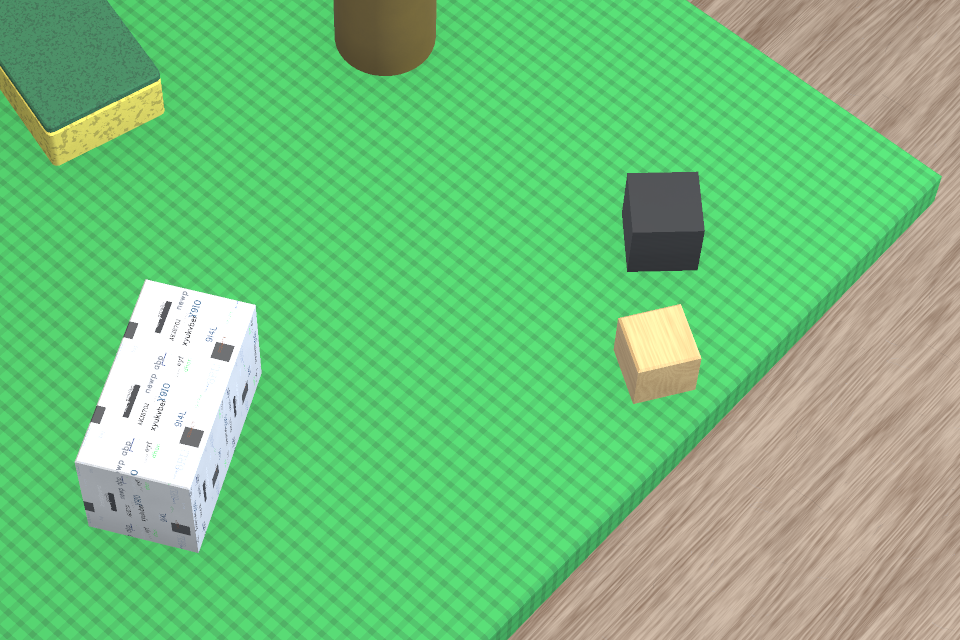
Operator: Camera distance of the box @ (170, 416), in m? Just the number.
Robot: 1.32
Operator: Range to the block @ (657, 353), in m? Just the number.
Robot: 1.39
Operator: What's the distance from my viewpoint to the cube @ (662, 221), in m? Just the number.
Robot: 1.43
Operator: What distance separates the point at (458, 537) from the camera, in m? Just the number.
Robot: 1.37
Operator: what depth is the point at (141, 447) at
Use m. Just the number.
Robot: 1.31
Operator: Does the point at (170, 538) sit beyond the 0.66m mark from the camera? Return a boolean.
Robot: True
